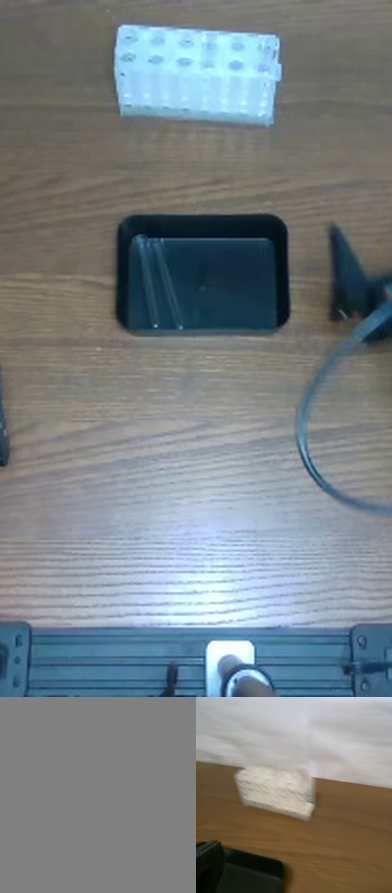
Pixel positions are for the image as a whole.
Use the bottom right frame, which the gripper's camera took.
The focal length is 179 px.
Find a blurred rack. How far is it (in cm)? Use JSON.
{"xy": [278, 791], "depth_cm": 40.3}
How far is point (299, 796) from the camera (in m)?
0.387
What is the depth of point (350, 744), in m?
0.476
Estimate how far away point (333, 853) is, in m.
0.355
